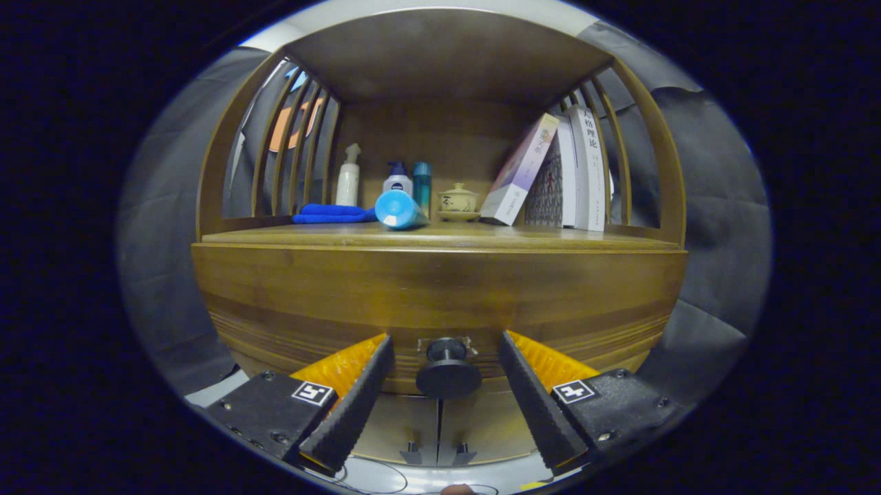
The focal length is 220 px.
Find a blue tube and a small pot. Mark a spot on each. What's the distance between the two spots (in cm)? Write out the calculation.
Blue tube: at (399, 212), depth ~ 15.8 cm
Small pot: at (457, 198), depth ~ 39.1 cm
Difference in the image plane ~ 9.4 cm
Depth difference = 39.1 - 15.8 = 23.3 cm
Distance = sqrt(difference in the image plane**2 + depth difference**2) = sqrt(9.4**2 + 23.3**2) = 25.1 cm
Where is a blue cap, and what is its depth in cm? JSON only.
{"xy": [420, 167], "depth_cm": 42.8}
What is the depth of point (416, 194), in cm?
44.9
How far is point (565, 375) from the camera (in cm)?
7.9
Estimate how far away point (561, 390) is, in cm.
6.1
